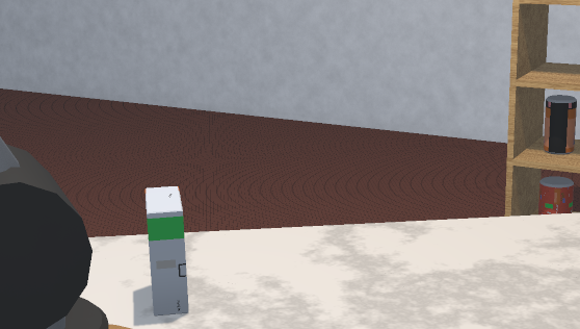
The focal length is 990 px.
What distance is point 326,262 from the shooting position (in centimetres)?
90.6

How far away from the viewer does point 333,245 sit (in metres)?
0.949

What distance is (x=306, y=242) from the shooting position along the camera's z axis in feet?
3.147

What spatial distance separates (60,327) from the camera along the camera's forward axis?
69.7 centimetres

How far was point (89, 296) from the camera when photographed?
2.775 feet
